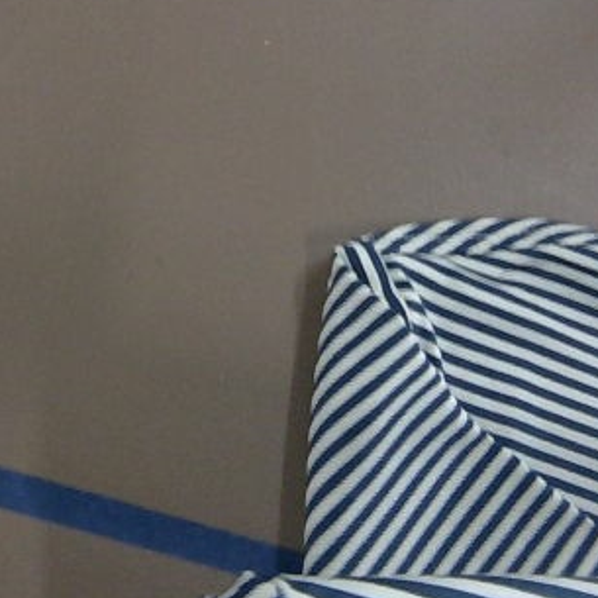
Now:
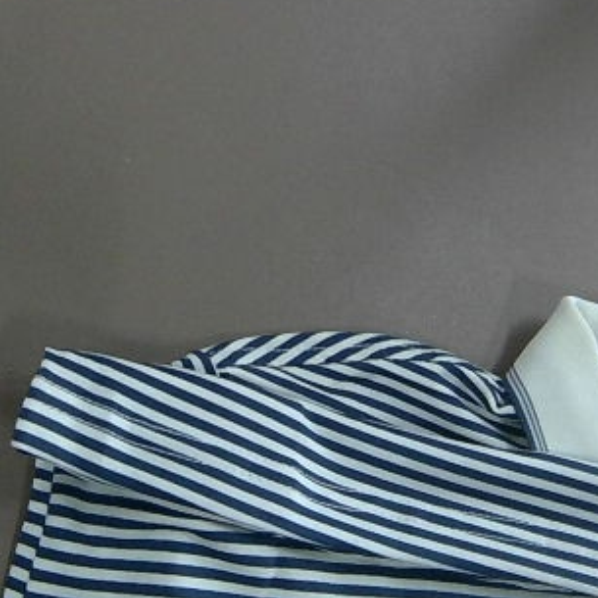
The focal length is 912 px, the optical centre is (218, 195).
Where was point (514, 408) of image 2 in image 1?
out of view
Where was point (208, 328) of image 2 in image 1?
[363, 216]
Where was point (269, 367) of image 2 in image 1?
[433, 256]
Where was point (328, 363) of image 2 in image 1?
[493, 252]
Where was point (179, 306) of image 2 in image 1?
[332, 193]
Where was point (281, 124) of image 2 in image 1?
[428, 2]
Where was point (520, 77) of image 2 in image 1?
out of view
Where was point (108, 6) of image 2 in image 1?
out of view
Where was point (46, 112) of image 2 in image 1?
out of view
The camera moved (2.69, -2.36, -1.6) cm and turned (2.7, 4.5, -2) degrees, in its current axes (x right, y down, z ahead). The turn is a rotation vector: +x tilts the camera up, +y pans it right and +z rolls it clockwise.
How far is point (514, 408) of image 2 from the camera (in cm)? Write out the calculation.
In image 1: out of view, so can't triangulate
Depth by eye ~ 31.7 cm
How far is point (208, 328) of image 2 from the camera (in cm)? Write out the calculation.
In image 1: (363, 216)
Lens distortion: small
Corrected for the turn = (363, 216) rotated by (-2.7, -4.5, 2) degrees = (289, 262)
Shift in x = 289 - 208 = 81 px
Pixels from centre = 289 - 218 = 71 px
Depth = (focal length * move right - pixels from centre * move ahead) / shift = (912 * 2.69 - 71 * (-1.6)) / 81 = (2453.28 - (-113.6)) / 81 = 2566.88 / 81 = 31.7 cm
